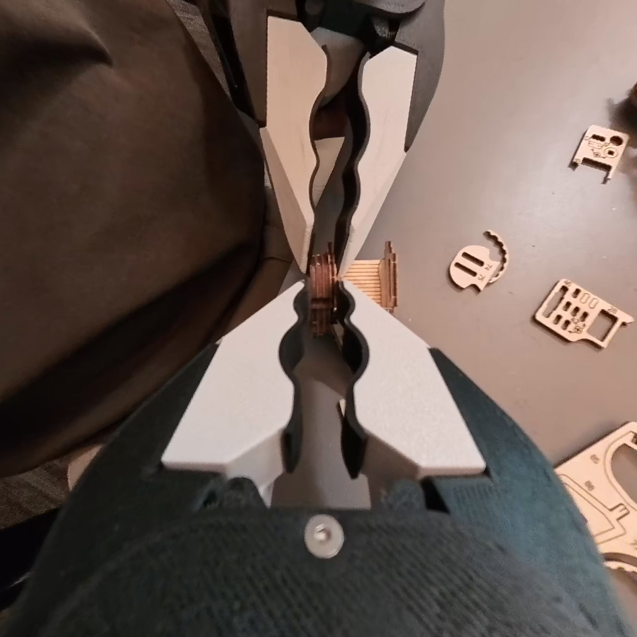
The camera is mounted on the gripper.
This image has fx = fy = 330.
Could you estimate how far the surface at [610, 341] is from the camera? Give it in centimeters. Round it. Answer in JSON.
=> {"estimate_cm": 16}
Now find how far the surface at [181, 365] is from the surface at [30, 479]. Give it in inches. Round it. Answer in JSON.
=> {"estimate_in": 45}
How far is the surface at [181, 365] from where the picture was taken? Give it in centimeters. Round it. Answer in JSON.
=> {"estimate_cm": 23}
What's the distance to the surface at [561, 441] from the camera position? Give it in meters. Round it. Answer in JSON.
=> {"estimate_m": 0.15}
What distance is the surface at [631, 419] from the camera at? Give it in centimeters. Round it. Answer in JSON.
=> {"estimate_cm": 15}
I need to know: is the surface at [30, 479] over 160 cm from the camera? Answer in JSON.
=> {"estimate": false}
